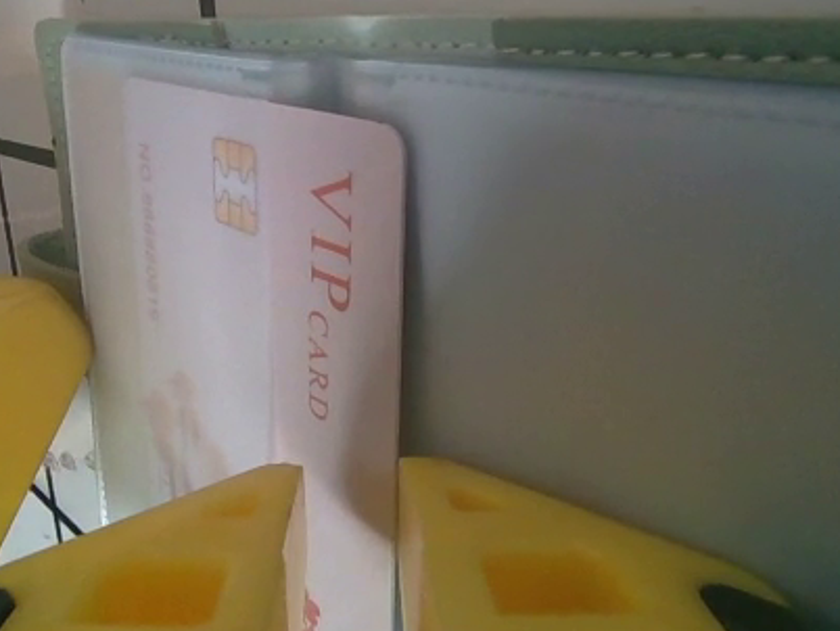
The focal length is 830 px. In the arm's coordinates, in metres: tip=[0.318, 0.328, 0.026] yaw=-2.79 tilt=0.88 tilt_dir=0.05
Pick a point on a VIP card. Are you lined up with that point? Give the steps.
VIP card: at (264, 295)
Going straight down, the gripper lands at: (363, 498)
Error right in the image ≈ -0.017 m
Error up in the image ≈ 0.021 m
Image right, in the arm's axes = (cos(yaw), sin(yaw)) = (cos(-2.79), sin(-2.79)) = (-0.939, -0.344)
Image up, in the arm's axes = (-sin(yaw), cos(yaw)) = (0.344, -0.939)
Move = error right × image right + error up × image up = -0.017 × (-0.939, -0.344) + 0.021 × (0.344, -0.939) = (0.023, -0.014) m
Goal = tip + move = (0.318, 0.328) + (0.023, -0.014) = (0.341, 0.314) m
Distance to move = √(0.023² + (-0.014)²) = 0.027 m
Lined up (within 0.02 m)? 0.027 ≥ 0.02, so no
